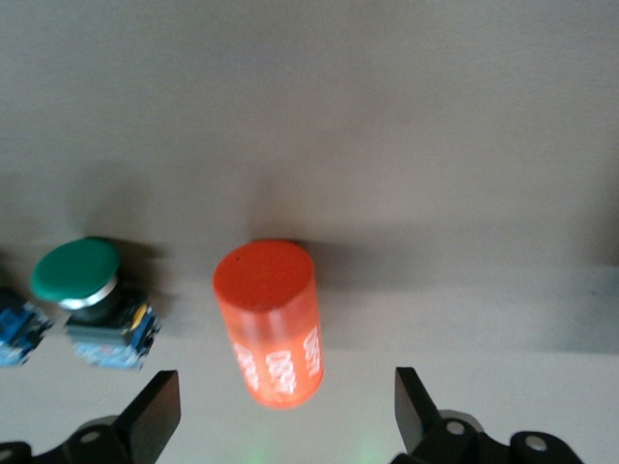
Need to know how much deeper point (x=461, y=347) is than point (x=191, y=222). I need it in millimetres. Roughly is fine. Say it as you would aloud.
Thirty-nine millimetres.
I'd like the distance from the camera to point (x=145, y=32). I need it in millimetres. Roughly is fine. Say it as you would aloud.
One hundred thirty millimetres.
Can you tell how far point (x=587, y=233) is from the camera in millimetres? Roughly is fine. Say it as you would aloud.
One hundred sixty-four millimetres.
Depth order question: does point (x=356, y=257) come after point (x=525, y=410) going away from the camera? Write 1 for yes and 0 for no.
0
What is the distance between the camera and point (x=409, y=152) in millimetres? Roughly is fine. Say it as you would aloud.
One hundred forty-nine millimetres.
